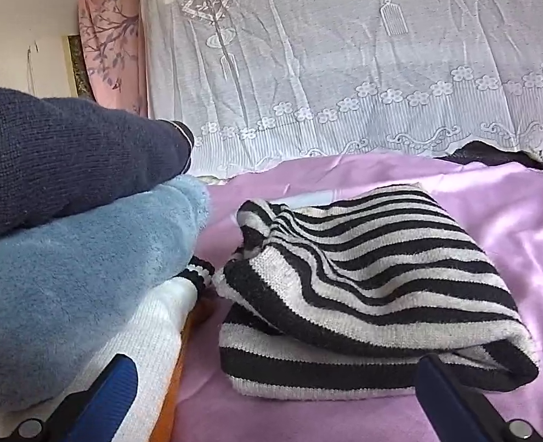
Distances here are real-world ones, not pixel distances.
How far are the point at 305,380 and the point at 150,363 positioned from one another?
8.5 centimetres

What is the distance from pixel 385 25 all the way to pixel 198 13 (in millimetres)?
526

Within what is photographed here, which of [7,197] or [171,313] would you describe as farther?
[171,313]

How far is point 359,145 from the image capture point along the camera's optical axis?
800 mm

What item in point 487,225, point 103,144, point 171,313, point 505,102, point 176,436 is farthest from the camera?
point 505,102

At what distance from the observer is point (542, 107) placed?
20.76 inches

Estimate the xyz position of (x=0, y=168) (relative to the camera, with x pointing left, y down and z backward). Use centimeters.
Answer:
(8.9, -2.1, -8.3)

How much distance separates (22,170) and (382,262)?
0.734 ft

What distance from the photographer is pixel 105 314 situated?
0.415ft

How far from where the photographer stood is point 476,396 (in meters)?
0.076

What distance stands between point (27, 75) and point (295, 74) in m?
1.293

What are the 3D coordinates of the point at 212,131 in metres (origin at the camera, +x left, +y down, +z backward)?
(0.165, -0.255, -0.924)

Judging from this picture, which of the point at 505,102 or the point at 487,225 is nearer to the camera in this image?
the point at 487,225

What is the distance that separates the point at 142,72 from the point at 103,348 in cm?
138.9

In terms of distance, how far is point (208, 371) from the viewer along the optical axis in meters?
0.218

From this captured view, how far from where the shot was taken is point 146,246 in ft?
0.573

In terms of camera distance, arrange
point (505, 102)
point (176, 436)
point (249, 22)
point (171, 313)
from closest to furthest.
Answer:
point (176, 436) → point (171, 313) → point (505, 102) → point (249, 22)

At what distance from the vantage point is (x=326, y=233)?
304mm

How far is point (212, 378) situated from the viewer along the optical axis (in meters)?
0.212

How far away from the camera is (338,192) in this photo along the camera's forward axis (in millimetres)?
496

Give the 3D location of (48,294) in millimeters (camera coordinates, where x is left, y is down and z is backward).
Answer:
(78, 23, -97)

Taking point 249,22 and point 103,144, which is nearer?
point 103,144

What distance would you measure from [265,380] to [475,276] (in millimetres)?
150
